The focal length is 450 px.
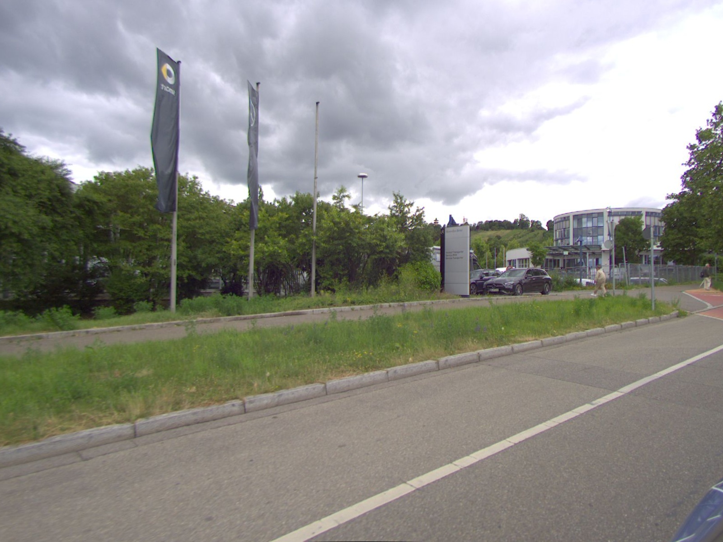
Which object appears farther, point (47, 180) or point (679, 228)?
point (679, 228)

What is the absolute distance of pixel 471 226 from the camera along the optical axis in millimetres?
19941

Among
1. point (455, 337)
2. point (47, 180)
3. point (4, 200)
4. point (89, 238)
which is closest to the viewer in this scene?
point (455, 337)

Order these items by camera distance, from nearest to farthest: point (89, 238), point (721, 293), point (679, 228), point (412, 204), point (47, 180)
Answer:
point (47, 180) → point (89, 238) → point (412, 204) → point (721, 293) → point (679, 228)

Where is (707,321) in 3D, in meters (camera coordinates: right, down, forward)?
(10.06, 1.42, 12.94)

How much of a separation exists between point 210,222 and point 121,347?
1070cm

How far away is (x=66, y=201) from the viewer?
45.1 feet

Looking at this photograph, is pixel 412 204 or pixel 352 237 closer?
pixel 352 237

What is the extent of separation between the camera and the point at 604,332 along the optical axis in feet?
34.8

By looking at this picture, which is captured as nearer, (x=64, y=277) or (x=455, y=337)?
(x=455, y=337)

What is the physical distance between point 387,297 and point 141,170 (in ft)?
34.5

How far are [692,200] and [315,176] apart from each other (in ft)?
117

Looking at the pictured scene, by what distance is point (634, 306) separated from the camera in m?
14.7

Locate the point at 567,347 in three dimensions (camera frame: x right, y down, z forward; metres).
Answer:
(3.98, 1.41, 8.61)

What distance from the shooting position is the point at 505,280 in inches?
864

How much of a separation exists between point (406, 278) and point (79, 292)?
12.9 meters

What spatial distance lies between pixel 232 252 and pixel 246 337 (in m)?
9.46

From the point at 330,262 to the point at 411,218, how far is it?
14.0ft

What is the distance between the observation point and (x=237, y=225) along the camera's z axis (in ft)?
61.3

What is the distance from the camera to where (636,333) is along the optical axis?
1048 cm

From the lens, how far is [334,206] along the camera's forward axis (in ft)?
64.4

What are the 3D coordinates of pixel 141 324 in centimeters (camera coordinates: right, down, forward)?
(-516, 119, 1058)

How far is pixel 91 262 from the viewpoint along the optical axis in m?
18.2
